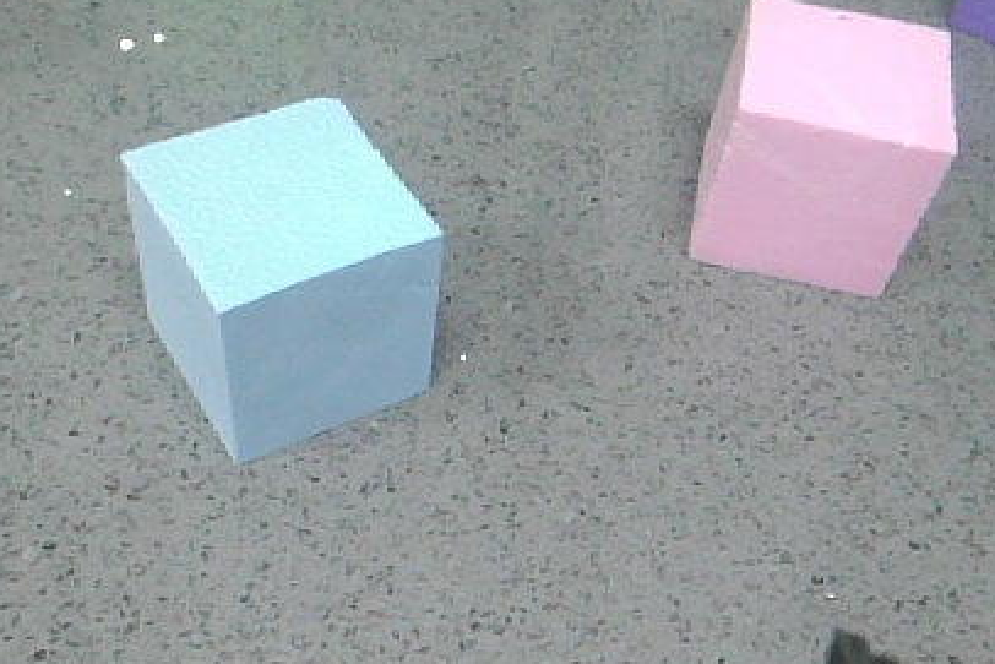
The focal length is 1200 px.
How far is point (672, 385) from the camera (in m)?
0.353
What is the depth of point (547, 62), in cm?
43.8
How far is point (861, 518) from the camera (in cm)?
33.3
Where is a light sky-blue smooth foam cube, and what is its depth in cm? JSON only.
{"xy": [290, 256], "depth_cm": 28.5}
